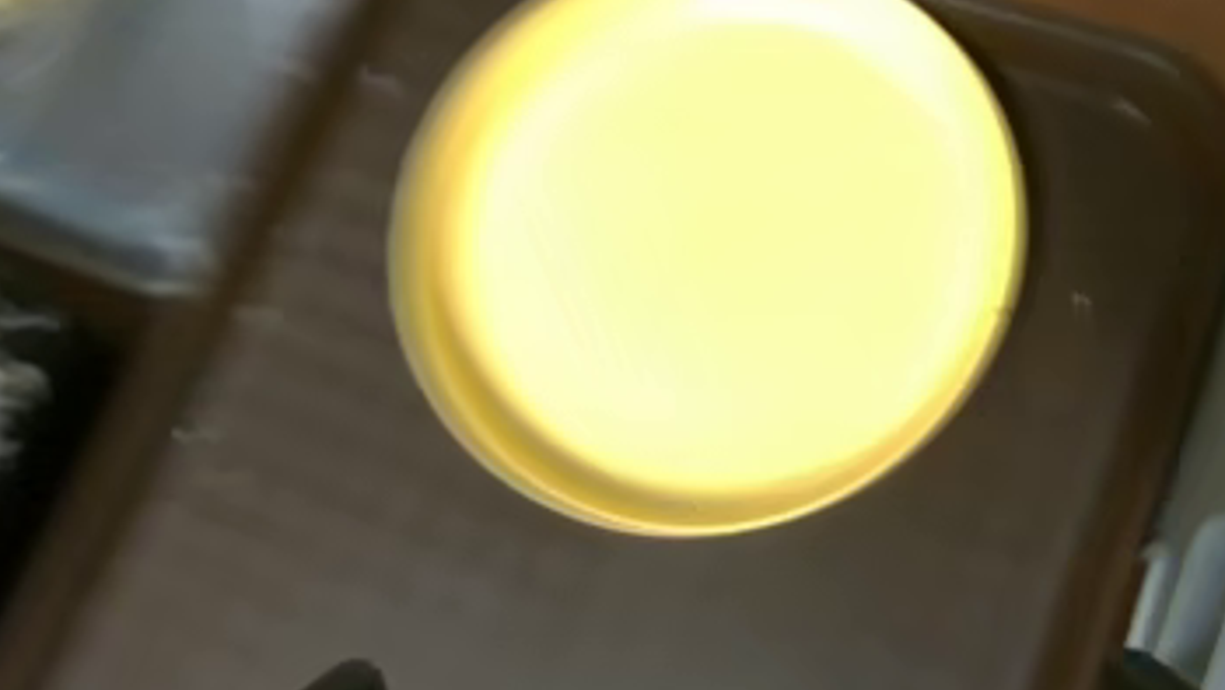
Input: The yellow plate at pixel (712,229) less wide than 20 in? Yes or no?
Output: Yes
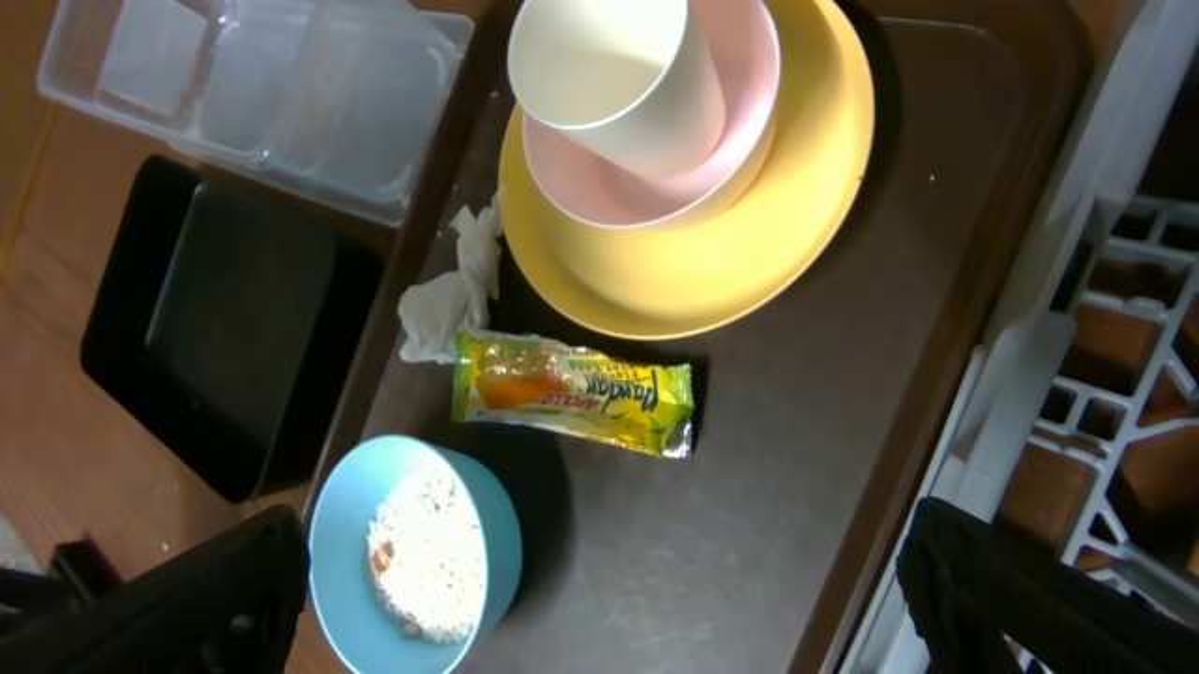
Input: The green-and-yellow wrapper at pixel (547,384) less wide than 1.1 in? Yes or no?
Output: No
